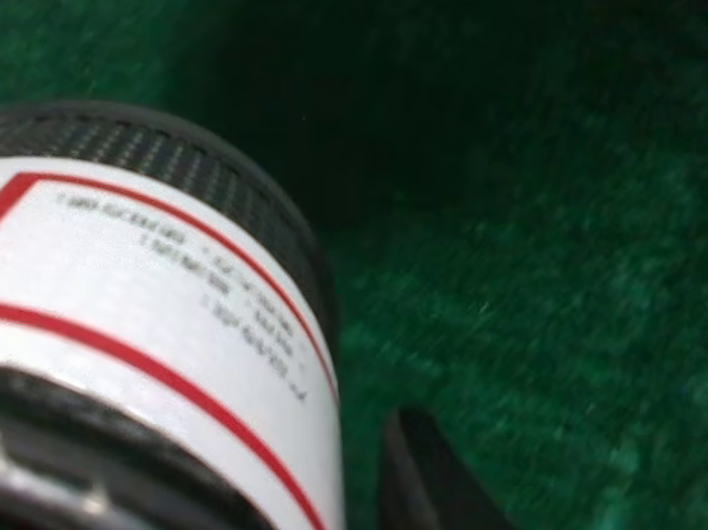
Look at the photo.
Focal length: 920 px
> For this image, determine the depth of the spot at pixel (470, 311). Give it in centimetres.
About 27.4 cm from the camera.
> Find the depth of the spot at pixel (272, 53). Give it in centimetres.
Maybe 26.3 cm.
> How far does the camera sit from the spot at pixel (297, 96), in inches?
That's 10.4 in.
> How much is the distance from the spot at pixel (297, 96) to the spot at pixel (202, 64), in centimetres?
Looks like 2.9 cm.
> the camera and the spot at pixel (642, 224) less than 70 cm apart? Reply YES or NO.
YES
